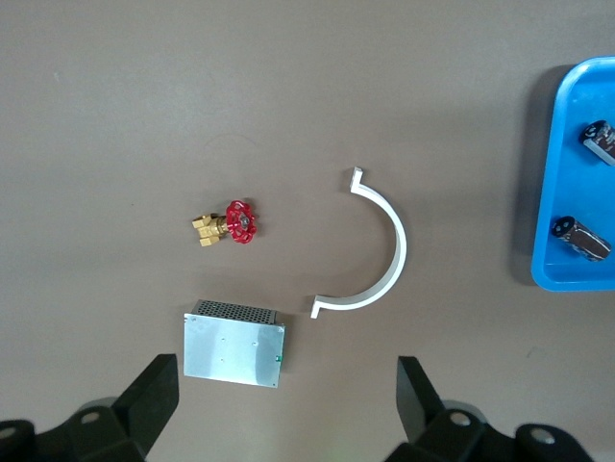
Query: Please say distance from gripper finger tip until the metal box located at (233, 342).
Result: approx. 0.342 metres
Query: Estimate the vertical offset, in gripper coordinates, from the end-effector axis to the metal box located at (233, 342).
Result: 0.105 metres down
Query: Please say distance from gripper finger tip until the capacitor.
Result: approx. 0.429 metres
